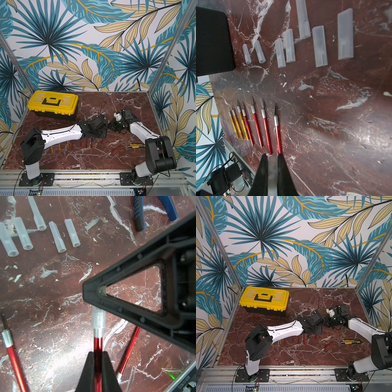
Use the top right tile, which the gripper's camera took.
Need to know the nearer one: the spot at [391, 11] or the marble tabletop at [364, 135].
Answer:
spot at [391, 11]
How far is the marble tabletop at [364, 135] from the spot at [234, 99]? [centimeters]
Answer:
37.3
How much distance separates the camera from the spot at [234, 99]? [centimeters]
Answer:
36.9
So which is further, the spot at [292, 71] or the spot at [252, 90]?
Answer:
spot at [252, 90]
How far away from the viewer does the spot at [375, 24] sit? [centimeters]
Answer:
10.8
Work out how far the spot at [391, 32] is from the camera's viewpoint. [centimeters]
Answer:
10.4
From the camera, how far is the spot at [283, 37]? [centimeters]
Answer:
16.8
